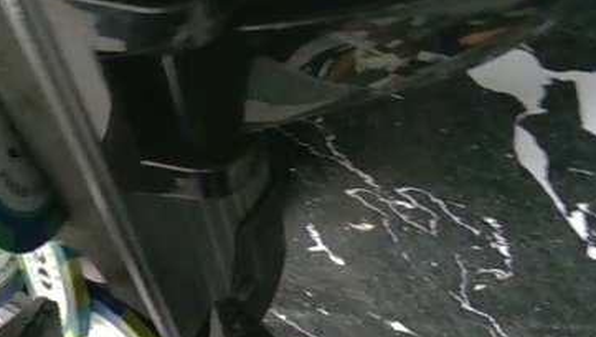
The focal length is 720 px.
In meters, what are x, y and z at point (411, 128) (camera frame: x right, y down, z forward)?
(0.021, -0.007, 0.144)

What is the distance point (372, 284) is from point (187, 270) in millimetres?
74

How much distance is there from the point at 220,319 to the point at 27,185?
4.1 cm

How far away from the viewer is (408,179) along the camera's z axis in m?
0.16

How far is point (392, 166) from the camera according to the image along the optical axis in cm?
15.5

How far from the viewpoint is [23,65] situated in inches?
3.52

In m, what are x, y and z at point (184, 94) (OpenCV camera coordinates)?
(-0.014, -0.009, 0.089)

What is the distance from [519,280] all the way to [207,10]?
0.362 ft

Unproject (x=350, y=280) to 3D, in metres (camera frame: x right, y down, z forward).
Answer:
(0.014, 0.030, 0.197)

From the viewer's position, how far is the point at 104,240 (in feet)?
0.39

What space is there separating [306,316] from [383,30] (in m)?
0.15

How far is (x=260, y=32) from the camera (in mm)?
84

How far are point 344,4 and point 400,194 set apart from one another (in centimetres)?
8.2

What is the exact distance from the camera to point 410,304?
19.3 centimetres

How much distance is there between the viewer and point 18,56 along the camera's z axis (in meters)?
0.09

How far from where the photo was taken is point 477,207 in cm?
15.3

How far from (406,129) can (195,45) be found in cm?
7.2

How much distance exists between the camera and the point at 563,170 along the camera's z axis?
13.5 centimetres
